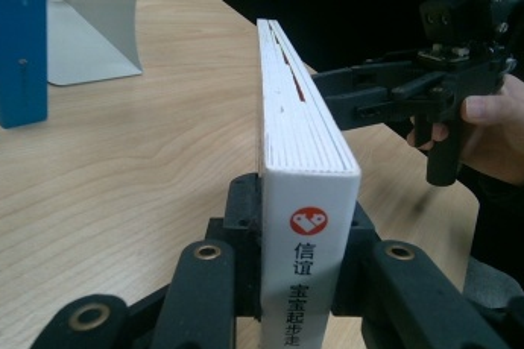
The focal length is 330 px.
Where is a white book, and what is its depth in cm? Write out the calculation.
Pixel: (310, 170)
Endpoints: (264, 192), (358, 190)
Size in the image = √((358 - 264)² + (192 - 190)²) = 94 px
Real size ≈ 1.9 cm
Distance = focal length × real size / size in the image = 330 × 1.9 / 94 = 6.7 cm
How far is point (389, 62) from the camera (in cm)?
26.9
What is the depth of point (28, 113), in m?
0.215
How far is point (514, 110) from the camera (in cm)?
22.3
